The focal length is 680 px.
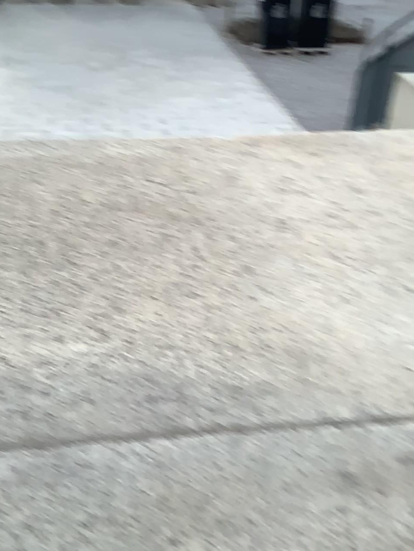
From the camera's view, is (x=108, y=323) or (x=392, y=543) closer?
(x=392, y=543)

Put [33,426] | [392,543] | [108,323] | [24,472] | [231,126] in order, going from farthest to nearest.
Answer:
[231,126]
[108,323]
[33,426]
[24,472]
[392,543]

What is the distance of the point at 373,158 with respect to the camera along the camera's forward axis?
3.83m

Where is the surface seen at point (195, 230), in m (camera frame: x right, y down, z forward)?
(-0.05, -0.20, 3.04)

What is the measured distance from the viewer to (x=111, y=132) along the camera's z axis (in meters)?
3.99

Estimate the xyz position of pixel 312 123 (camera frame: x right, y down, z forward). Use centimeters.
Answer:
(67, -98, 441)

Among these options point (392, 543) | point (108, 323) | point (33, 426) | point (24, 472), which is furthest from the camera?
point (108, 323)

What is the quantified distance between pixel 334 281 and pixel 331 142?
1.54 m

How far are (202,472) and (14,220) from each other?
1647 mm

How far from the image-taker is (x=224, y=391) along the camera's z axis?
6.98 feet

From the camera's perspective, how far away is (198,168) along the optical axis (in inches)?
143

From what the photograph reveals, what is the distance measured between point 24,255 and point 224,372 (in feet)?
3.46

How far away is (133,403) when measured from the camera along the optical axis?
81.0 inches

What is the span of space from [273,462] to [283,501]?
13cm

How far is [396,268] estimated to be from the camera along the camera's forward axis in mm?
2801

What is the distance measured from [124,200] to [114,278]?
71 cm

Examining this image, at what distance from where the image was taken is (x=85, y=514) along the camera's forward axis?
1717 millimetres

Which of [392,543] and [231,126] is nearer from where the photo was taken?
[392,543]

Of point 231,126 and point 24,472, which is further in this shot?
point 231,126

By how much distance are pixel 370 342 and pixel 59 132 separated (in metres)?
2.37

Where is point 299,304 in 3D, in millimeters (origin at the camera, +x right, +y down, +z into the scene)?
(340, 106, 2558)

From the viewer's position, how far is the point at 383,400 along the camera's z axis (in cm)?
213

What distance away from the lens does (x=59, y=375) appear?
84.5 inches
